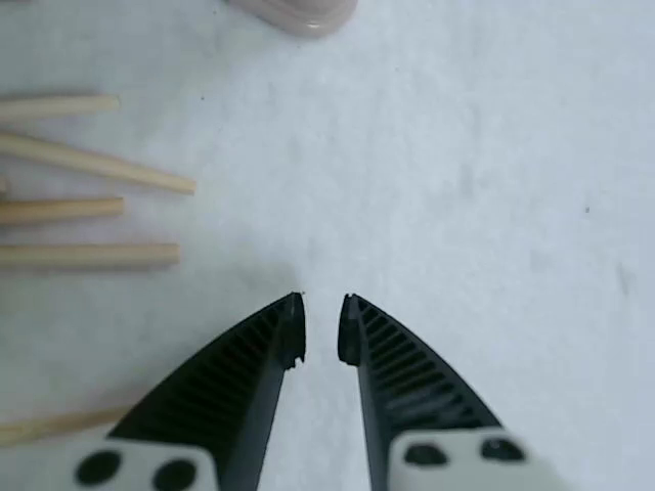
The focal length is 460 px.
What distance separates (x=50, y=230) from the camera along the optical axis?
13.9 centimetres

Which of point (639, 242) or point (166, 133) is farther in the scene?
point (639, 242)

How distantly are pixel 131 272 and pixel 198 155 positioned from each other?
0.143 feet

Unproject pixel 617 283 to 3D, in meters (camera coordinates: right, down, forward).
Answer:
(0.132, 0.018, 0.218)

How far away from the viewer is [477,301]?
0.191 m

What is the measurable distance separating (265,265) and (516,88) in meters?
0.131

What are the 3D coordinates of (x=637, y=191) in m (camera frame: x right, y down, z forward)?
(0.144, -0.026, 0.222)

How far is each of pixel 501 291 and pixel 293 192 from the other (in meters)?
0.098

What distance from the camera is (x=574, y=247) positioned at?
0.684 ft

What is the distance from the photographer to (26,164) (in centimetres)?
13.7

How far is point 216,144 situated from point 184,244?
0.116 feet

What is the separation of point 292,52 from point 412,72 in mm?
49

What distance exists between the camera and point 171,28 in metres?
0.152

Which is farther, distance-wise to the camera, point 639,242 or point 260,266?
point 639,242

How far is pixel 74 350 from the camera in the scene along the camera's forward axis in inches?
5.58

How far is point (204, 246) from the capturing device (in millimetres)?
155

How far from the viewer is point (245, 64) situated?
0.524 ft

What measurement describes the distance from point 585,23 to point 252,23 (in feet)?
0.509

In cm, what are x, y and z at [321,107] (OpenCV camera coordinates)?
(-0.5, -5.1, 16.9)

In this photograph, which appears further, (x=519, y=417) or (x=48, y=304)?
(x=519, y=417)

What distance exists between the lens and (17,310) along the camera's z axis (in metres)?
0.137
